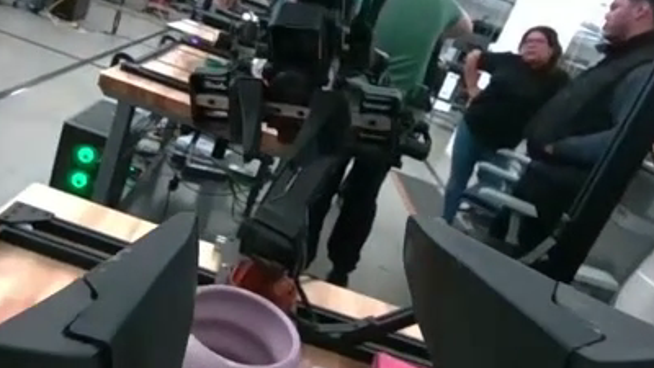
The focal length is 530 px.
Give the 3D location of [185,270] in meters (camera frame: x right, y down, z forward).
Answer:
(-0.024, 0.015, 0.089)

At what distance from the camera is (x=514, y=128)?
2.823m

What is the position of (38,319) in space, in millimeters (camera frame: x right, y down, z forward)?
(-35, 16, 61)

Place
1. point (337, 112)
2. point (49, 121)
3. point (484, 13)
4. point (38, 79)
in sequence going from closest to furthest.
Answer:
point (337, 112)
point (49, 121)
point (38, 79)
point (484, 13)

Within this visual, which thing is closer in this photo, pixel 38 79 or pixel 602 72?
pixel 602 72

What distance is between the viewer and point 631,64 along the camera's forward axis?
2289 millimetres

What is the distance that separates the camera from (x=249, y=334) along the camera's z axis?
1.172ft

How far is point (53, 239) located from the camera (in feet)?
2.284

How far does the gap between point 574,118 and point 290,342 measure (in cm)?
234.5

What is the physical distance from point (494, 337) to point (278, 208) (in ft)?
2.132

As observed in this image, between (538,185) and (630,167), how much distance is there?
1.901 meters

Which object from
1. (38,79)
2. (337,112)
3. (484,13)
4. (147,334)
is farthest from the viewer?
(484,13)

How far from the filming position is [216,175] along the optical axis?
2.832 m

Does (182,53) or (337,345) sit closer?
(337,345)

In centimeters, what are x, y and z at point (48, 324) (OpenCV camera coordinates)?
(-3.3, 1.7, 6.0)

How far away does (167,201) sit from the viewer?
2486 millimetres

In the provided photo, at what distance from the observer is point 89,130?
2016 millimetres

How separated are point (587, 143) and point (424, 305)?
8.158ft

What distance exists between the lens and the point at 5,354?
0.037 m

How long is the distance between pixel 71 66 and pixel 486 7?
372.8 cm

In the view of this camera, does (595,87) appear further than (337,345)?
Yes

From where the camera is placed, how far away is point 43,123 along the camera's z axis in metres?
3.058

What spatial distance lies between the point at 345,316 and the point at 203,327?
47.8 cm
